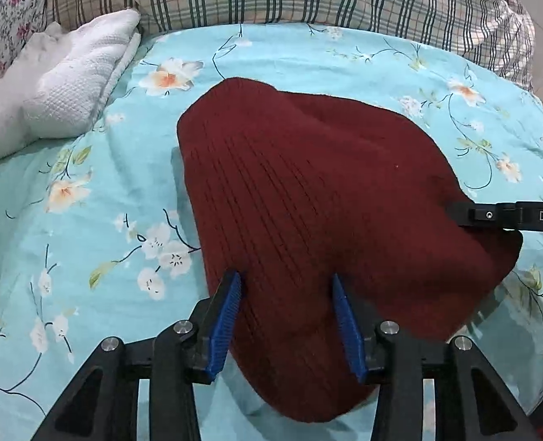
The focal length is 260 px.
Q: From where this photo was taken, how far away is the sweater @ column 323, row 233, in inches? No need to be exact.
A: 4
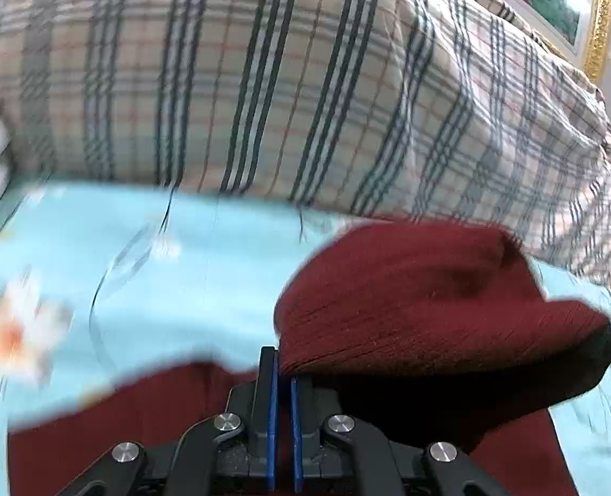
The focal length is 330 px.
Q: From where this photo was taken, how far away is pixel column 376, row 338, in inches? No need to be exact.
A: 4
